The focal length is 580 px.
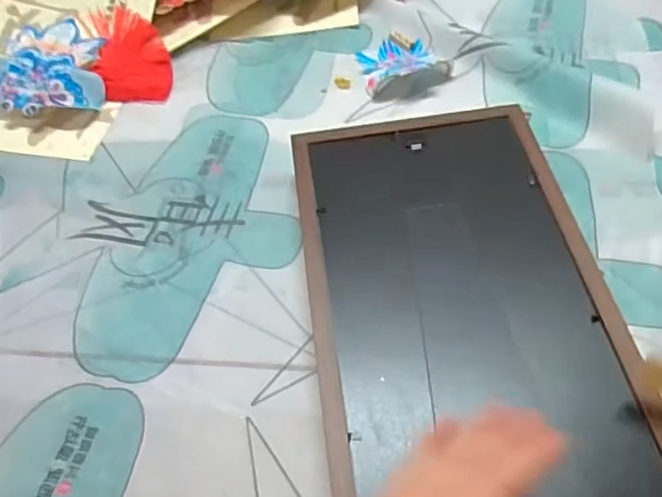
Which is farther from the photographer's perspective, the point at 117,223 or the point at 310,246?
the point at 117,223

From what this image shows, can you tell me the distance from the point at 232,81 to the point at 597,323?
44.1 cm

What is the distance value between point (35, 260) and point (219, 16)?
0.352 m

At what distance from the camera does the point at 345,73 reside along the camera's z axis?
624 millimetres

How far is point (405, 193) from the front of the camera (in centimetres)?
45.5

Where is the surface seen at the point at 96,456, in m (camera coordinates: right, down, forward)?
(-0.159, 0.142, 0.390)

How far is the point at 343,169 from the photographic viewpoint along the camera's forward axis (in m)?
0.470

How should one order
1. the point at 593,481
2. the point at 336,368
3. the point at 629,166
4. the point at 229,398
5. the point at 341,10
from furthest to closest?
1. the point at 341,10
2. the point at 629,166
3. the point at 229,398
4. the point at 336,368
5. the point at 593,481

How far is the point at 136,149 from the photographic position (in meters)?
0.575

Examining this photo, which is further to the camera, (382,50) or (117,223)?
(382,50)

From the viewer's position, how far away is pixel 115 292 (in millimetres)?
469

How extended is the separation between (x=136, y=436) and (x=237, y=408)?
0.231 feet

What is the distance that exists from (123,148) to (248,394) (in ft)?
0.995

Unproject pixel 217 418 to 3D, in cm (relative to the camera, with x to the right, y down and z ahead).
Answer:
(-7.8, 11.8, 39.5)

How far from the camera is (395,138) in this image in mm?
492

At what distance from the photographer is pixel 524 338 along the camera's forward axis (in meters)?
0.369

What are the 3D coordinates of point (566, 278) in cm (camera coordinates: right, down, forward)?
(16.2, 2.1, 39.2)

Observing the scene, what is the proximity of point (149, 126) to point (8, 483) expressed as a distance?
0.352m

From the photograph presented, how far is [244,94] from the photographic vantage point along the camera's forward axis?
613mm

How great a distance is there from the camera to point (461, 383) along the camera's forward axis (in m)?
0.354

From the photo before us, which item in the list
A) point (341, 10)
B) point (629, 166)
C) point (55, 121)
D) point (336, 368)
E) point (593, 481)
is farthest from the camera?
point (341, 10)

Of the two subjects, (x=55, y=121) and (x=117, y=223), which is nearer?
(x=117, y=223)

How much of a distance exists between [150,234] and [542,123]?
1.234 ft
